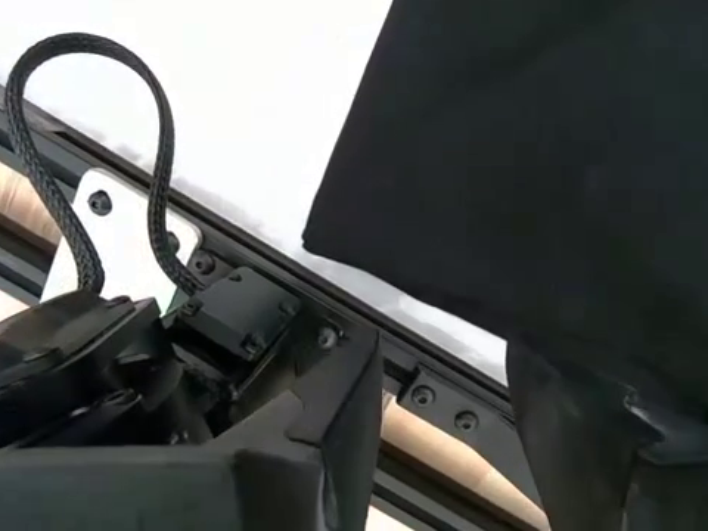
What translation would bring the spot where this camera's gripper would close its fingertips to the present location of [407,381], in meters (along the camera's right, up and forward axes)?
(0.001, -0.026, 0.081)

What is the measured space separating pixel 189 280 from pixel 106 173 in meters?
0.059

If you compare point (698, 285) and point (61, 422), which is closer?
point (61, 422)

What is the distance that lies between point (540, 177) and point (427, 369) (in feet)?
0.287

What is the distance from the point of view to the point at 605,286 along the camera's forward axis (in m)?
0.191

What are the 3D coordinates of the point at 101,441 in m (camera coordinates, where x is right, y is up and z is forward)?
(-0.042, -0.029, 0.082)

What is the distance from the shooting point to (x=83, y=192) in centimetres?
19.2

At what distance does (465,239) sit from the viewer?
0.630ft

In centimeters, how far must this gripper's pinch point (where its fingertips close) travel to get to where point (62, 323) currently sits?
8.3

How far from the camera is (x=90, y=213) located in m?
0.192

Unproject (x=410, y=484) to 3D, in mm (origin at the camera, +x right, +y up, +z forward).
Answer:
(25, -97, 209)

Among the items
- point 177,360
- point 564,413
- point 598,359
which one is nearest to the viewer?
point 564,413

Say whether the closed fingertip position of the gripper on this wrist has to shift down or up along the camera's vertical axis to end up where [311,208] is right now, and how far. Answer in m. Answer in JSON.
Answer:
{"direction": "up", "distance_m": 0.044}

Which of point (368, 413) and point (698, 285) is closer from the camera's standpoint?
point (368, 413)

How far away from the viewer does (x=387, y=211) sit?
0.195m

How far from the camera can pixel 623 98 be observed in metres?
0.165

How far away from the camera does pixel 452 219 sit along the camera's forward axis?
191 millimetres

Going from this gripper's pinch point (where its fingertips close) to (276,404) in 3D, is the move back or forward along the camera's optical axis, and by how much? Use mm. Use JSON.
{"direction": "back", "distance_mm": 37}

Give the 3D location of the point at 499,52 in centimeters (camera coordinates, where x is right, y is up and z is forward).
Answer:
(5.3, 7.8, 17.0)

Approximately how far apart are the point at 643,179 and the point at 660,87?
33 millimetres

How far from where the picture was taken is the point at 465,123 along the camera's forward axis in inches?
7.06

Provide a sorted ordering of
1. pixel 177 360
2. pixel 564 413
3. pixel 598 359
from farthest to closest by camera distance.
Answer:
pixel 598 359, pixel 177 360, pixel 564 413

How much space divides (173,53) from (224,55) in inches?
0.84

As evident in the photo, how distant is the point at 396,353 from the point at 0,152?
18.0cm

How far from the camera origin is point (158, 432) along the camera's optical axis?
9.7cm

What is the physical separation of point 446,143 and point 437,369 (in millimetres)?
90
